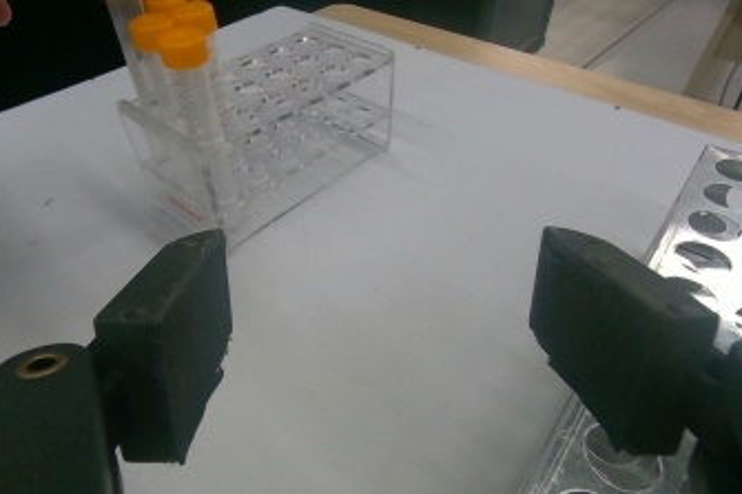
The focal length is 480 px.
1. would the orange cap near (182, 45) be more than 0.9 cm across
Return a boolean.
True
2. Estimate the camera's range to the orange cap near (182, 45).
About 20.6 cm
